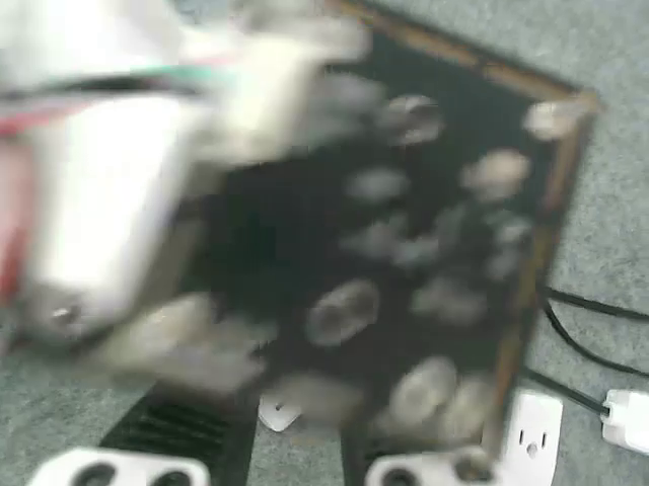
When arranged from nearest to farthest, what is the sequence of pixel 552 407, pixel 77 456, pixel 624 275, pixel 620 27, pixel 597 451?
pixel 77 456 → pixel 552 407 → pixel 597 451 → pixel 624 275 → pixel 620 27

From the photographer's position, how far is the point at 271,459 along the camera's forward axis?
20.6 centimetres

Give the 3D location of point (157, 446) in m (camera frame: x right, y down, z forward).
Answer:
(-0.030, 0.035, 0.079)

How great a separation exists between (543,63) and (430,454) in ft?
0.933

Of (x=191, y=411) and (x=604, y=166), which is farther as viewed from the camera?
(x=604, y=166)

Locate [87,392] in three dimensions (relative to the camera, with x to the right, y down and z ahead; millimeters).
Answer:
(-104, 63, 194)

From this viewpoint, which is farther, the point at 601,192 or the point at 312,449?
the point at 601,192

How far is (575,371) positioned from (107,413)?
0.235 meters

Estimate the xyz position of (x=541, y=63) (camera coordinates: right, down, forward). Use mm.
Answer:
(131, -114, 290)

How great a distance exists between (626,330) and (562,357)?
47 millimetres

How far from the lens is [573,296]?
25.9 cm

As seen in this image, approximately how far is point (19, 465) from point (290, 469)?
0.111 m

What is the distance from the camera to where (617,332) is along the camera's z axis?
0.263 metres

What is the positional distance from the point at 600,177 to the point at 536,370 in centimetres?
12.7

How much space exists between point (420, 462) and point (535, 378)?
19.7 cm

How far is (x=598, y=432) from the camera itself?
0.247 m

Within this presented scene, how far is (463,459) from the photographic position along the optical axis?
0.076 metres

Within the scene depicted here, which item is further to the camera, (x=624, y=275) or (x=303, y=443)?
(x=624, y=275)

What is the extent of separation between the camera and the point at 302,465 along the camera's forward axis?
0.209 meters

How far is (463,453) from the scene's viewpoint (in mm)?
77

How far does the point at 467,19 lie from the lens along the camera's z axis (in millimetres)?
283

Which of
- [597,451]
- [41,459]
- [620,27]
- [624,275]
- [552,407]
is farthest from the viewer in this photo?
[620,27]

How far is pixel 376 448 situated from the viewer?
0.083 m
